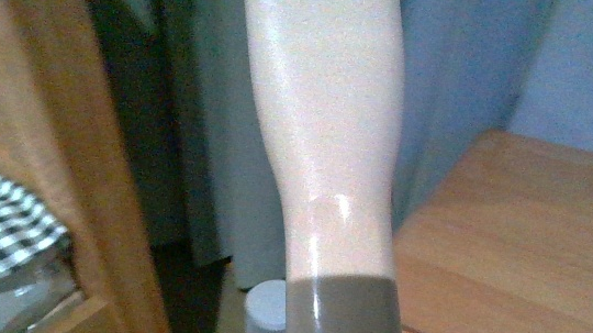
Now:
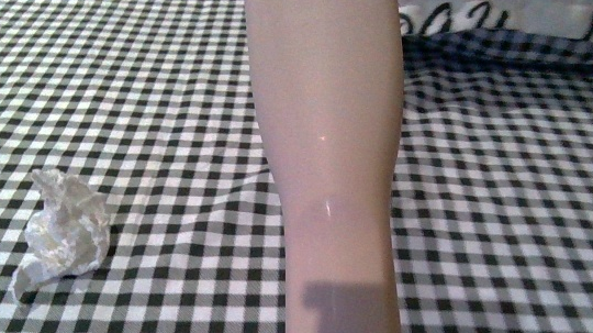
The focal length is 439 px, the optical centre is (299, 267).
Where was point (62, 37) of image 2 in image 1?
out of view
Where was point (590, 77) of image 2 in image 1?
hidden
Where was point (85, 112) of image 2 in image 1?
out of view
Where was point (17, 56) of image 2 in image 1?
out of view
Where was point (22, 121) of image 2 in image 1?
out of view
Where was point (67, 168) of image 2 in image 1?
out of view
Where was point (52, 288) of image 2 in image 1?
out of view
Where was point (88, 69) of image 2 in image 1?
out of view
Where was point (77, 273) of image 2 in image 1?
out of view
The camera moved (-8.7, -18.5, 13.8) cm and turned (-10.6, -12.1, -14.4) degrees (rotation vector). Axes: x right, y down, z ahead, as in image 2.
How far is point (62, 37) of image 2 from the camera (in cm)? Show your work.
Match in image 1: out of view, so can't triangulate
Estimated depth ≈ 50.9 cm
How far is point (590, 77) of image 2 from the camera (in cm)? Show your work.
Match in image 1: hidden, so can't triangulate
Estimated depth ≈ 48.4 cm
